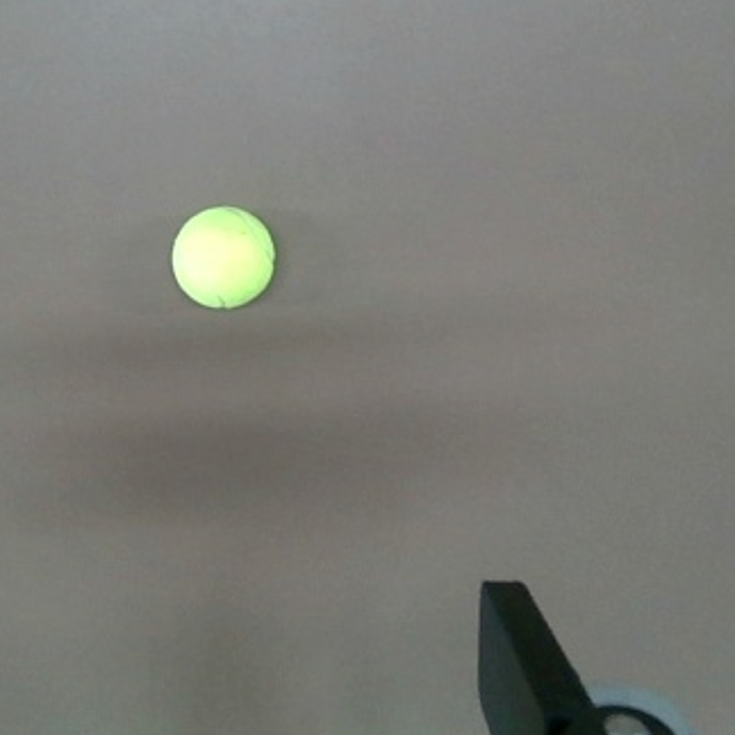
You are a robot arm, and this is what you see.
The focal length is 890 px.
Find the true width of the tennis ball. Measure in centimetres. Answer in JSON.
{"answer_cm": 6.8}
